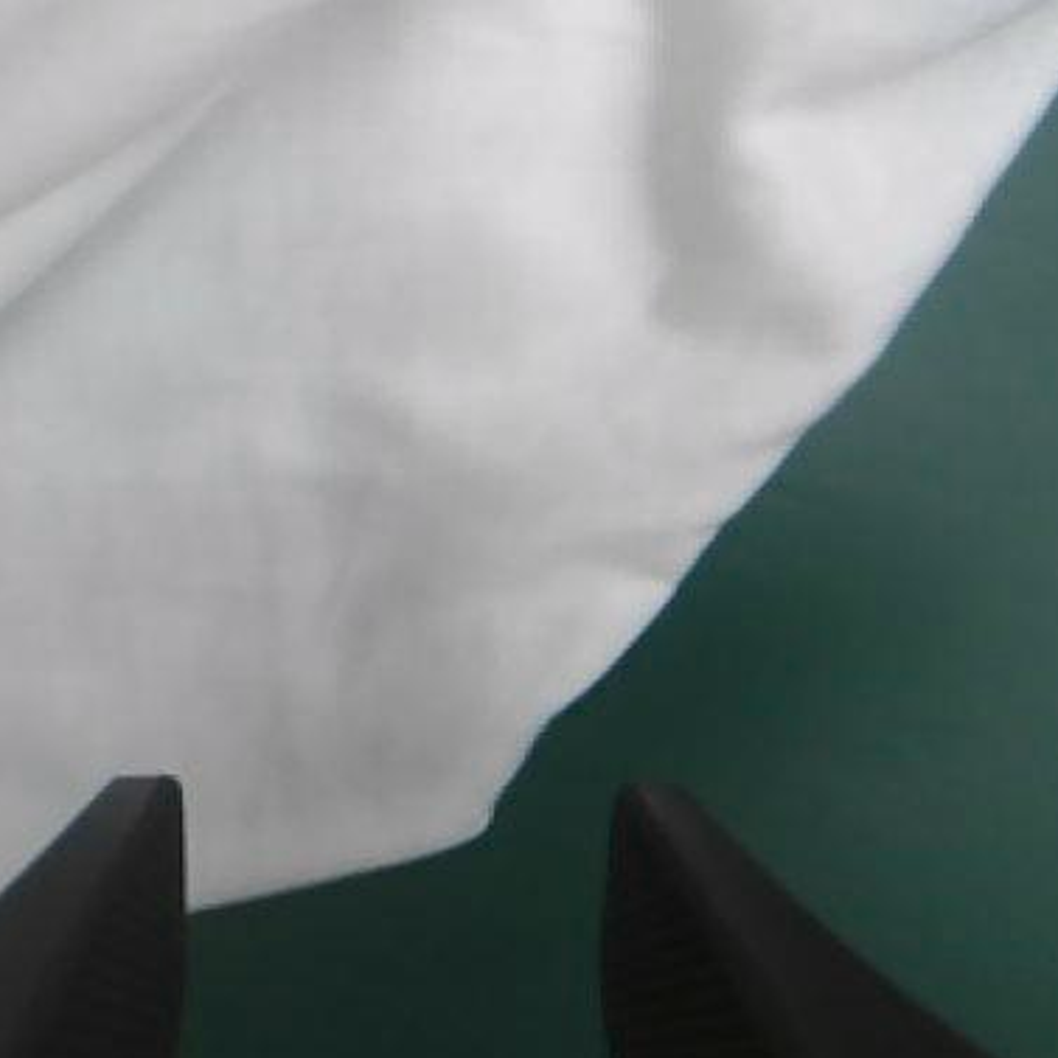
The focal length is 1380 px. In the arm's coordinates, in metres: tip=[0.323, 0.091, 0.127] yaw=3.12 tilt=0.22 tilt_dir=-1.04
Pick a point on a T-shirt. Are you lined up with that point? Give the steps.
T-shirt: pixel (186, 385)
Going straight down, the gripper lands at: (434, 718)
Offset right in the image: about -0.031 m
Offset up in the image: about 0.039 m
Image right, in the arm's axes = (cos(yaw), sin(yaw)) = (cos(3.12), sin(3.12)) = (-1.000, 0.022)
Image up, in the arm's axes = (-sin(yaw), cos(yaw)) = (-0.022, -1.000)
Move = offset right * image right + offset up * image up = -0.031 * (-1.000, 0.022) + 0.039 * (-0.022, -1.000) = (0.030, -0.040) m
New position = tip + move = (0.323, 0.091) + (0.030, -0.040) = (0.353, 0.051) m
Length of the move = sqrt(0.030^2 + (-0.040)^2) = 0.050 m
Lined up (within 0.02 m)? 0.050 >= 0.02, so no
